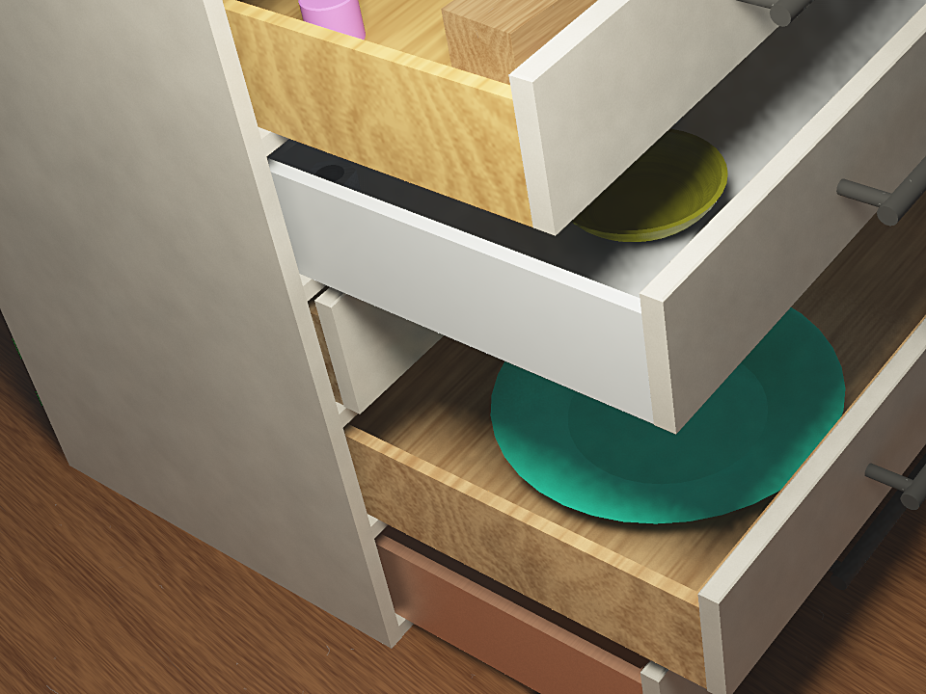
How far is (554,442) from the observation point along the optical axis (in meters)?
1.019

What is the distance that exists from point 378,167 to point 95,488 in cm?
52.3

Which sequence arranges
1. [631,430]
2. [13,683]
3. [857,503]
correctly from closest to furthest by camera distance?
1. [857,503]
2. [631,430]
3. [13,683]

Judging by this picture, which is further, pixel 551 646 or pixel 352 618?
pixel 352 618

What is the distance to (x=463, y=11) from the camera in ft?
2.664

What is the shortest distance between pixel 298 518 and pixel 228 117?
0.315 m

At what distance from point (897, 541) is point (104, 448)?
1.757 feet

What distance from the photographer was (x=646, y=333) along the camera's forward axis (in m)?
0.729

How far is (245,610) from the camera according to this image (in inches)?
43.76

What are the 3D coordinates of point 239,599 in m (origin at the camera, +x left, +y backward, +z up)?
(0.147, -1.120, -0.166)

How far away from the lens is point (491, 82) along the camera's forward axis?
706mm

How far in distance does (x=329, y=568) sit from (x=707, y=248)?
0.418 metres

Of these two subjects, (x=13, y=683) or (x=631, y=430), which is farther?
(x=13, y=683)

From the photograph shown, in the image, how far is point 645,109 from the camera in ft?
2.465

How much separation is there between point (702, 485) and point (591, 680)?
12.8 cm

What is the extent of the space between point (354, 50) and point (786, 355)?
1.339 feet

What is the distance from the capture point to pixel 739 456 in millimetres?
994

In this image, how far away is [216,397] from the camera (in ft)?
3.309

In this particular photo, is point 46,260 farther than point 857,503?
Yes

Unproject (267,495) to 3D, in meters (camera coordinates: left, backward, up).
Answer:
(0.121, -1.048, -0.092)

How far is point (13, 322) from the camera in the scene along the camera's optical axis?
1.143 m

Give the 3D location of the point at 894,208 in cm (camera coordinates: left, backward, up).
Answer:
(-19.9, -78.4, 6.4)

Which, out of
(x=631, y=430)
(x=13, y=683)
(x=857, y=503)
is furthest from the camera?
(x=13, y=683)
